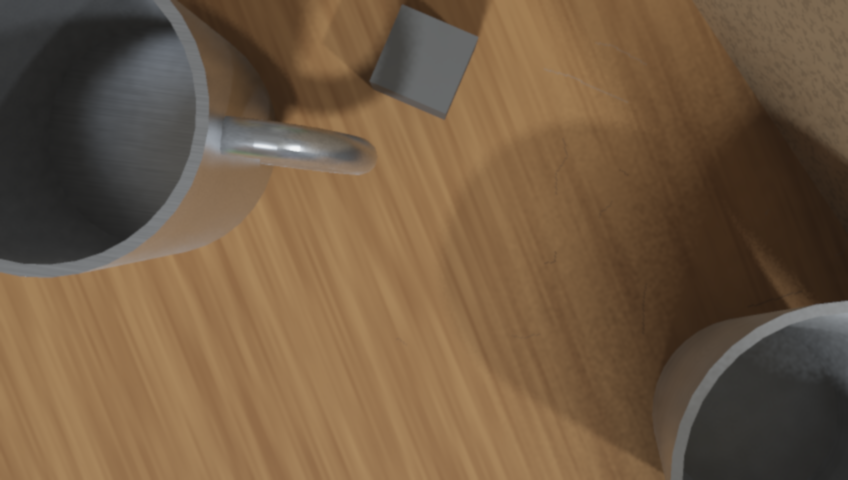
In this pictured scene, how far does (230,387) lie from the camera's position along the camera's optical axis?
364mm

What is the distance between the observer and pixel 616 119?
361 millimetres

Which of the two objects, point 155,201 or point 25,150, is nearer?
point 25,150

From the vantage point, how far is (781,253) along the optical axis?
362 millimetres

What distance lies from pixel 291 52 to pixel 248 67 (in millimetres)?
26

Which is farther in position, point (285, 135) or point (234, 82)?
point (234, 82)

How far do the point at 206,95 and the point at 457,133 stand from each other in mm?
127

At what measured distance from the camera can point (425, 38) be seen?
335 millimetres

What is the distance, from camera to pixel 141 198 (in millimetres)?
358

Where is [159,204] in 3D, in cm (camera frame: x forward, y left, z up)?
(35.8, 8.7, 1.2)

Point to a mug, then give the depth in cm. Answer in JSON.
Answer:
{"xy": [134, 134], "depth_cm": 35.8}

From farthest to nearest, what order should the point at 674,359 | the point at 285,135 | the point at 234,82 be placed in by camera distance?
the point at 674,359 > the point at 234,82 > the point at 285,135

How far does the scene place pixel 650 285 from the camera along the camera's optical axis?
0.363 m

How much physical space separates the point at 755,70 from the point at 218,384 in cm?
20.3

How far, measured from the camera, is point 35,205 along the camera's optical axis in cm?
32.4

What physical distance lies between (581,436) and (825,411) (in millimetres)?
81

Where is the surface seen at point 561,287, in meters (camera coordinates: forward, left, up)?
(0.363, -0.046, -0.016)

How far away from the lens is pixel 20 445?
36.5 centimetres
